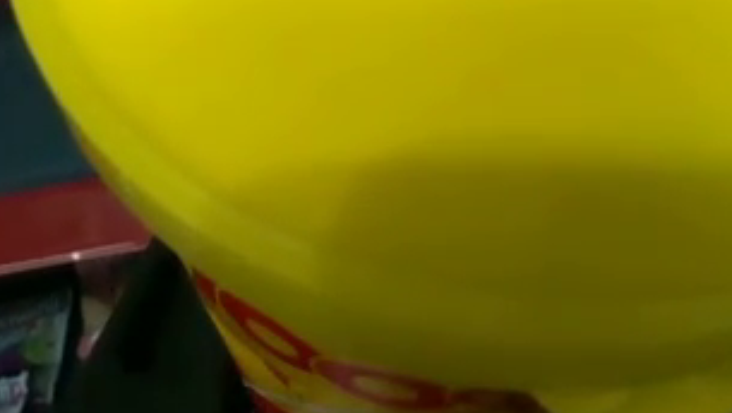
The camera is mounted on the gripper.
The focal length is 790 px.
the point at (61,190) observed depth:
35.6 centimeters
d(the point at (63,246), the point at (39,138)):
6.0 centimeters
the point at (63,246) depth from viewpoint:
36.1 centimeters
